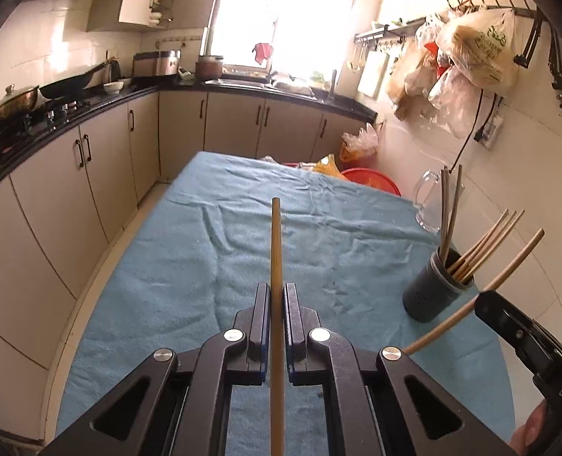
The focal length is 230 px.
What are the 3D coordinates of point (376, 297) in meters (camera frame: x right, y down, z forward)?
(0.145, 0.106, 0.315)

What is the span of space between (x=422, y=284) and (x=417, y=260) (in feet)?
0.48

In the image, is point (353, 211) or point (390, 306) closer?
point (390, 306)

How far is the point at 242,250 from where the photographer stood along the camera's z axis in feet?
1.08

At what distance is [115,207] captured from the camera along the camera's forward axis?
40.72 inches

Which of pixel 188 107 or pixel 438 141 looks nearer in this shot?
pixel 438 141

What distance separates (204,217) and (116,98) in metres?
1.05

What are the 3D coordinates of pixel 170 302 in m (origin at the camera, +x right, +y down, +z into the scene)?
(-0.131, 0.088, 0.239)

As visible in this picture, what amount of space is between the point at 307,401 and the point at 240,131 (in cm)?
147.0

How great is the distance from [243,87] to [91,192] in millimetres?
1069

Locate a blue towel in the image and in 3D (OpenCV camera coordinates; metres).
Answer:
(242, 221), at (-0.065, -0.011, 0.378)

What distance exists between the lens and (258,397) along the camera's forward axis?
183mm

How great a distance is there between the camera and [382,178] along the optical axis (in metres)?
0.94

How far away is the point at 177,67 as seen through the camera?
47.21 inches

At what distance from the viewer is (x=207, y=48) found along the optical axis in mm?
1432

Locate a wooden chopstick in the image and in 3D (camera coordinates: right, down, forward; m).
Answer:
(276,251), at (-0.003, 0.014, 0.136)

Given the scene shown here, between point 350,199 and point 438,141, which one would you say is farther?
point 438,141

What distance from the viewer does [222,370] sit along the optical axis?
2.38 inches

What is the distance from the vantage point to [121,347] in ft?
0.58

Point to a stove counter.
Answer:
(58, 119)
